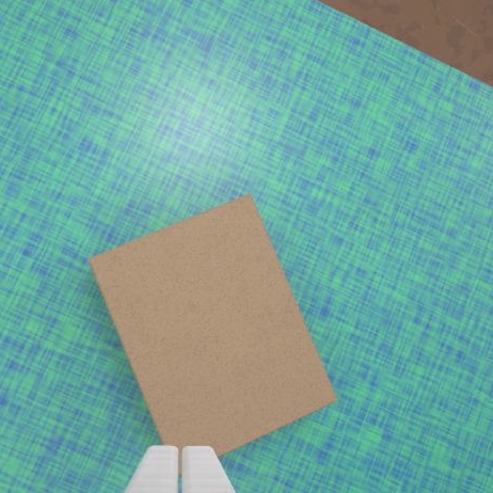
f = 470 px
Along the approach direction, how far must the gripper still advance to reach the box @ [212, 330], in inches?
4.5 inches
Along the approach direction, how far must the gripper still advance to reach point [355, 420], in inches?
5.4 inches
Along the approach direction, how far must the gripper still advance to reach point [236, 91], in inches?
6.9 inches
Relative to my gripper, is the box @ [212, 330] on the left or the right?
right
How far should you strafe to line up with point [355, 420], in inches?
right by 3.4 inches
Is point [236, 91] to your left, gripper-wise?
no
